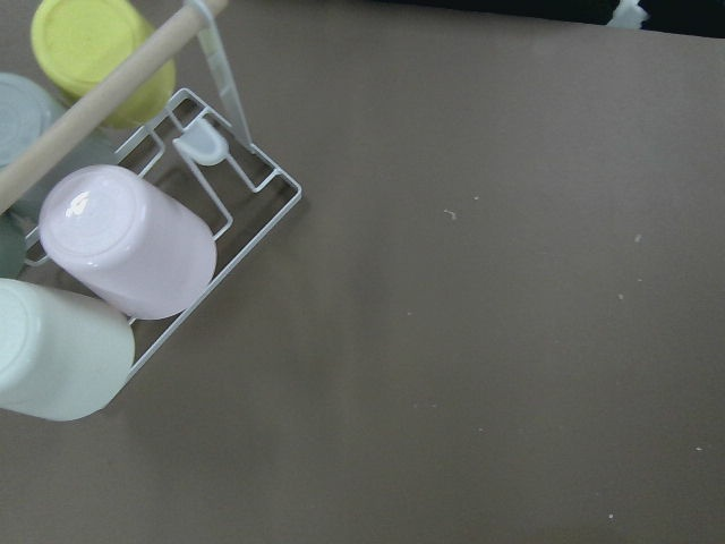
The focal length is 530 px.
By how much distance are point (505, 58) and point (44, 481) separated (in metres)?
0.507

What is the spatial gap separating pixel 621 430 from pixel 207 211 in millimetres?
379

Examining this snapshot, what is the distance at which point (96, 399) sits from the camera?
0.300 meters

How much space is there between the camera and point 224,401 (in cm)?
40.2

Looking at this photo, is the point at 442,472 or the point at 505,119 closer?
the point at 442,472

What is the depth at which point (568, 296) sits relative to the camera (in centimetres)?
44.3

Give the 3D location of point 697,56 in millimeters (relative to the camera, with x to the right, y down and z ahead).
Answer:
(316, -207, 495)

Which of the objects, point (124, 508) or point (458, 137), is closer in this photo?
point (124, 508)

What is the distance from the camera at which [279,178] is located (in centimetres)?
43.5

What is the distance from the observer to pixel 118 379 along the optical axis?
0.311 metres

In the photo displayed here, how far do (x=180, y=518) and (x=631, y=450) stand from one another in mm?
355

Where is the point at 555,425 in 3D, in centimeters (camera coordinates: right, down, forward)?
(15.5, 12.1, 42.3)

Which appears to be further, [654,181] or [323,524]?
[654,181]

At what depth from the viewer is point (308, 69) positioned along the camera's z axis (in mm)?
456

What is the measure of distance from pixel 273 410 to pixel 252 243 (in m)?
0.132

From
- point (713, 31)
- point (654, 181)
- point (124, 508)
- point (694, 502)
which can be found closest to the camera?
point (124, 508)

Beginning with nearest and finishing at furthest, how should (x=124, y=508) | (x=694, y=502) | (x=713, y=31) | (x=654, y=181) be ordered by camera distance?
1. (x=124, y=508)
2. (x=694, y=502)
3. (x=654, y=181)
4. (x=713, y=31)

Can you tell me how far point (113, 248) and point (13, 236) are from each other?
4.55 inches

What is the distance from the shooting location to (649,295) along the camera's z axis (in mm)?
450

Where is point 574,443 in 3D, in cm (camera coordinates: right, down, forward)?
(17.0, 13.5, 42.2)

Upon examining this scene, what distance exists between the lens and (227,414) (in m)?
0.401

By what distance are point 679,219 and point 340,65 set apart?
1.075 ft

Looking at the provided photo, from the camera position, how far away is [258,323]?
41.5 centimetres
